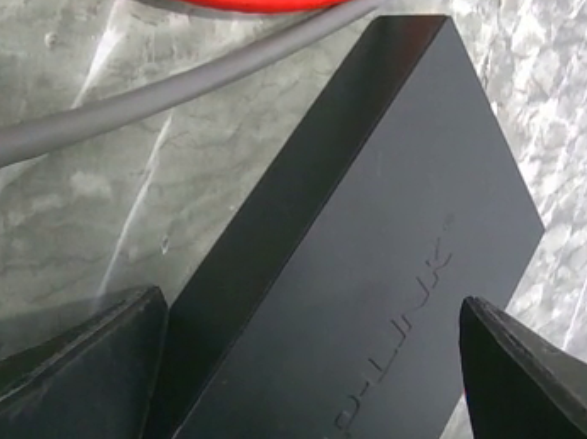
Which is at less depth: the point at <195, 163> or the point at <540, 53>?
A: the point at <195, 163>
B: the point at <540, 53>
A
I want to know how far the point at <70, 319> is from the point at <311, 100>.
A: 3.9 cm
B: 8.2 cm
B
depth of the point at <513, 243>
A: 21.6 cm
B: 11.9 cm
A
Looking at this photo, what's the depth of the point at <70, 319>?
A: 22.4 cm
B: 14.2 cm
B
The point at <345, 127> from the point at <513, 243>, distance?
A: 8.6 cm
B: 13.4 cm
A
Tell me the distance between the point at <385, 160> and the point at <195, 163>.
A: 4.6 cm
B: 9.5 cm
A
